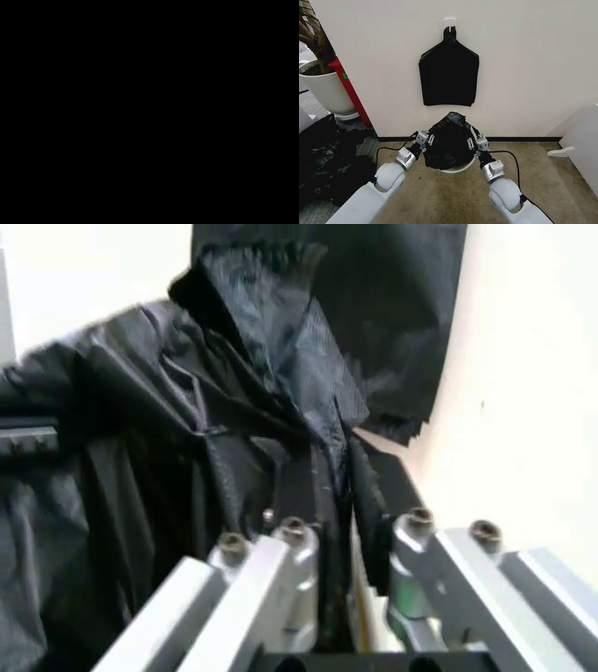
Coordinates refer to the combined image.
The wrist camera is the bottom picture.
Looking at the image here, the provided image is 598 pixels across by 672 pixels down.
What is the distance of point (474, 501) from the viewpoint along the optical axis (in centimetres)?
35.1

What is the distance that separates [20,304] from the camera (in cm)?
53.2

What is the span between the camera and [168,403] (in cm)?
15.0

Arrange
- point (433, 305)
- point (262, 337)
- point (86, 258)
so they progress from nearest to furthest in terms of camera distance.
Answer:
point (262, 337), point (433, 305), point (86, 258)

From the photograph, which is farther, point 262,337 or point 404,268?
point 404,268

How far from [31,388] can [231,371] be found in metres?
0.106

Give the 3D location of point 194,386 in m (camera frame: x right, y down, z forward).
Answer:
(-0.050, -0.023, 0.149)

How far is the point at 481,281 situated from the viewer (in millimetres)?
309

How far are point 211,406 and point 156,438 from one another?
0.037 m

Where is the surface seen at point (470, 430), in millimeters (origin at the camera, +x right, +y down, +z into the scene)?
(199, -16, 340)

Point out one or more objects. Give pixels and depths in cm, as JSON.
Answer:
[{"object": "bag", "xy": [187, 420], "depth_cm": 14.7}]

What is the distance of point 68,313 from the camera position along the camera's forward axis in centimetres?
50.0

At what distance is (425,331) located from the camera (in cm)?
30.4

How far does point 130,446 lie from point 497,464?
36.0cm

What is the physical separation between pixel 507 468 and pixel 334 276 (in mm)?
248

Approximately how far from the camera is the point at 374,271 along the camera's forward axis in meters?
0.308

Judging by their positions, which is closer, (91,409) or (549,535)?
(91,409)

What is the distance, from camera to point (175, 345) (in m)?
0.155
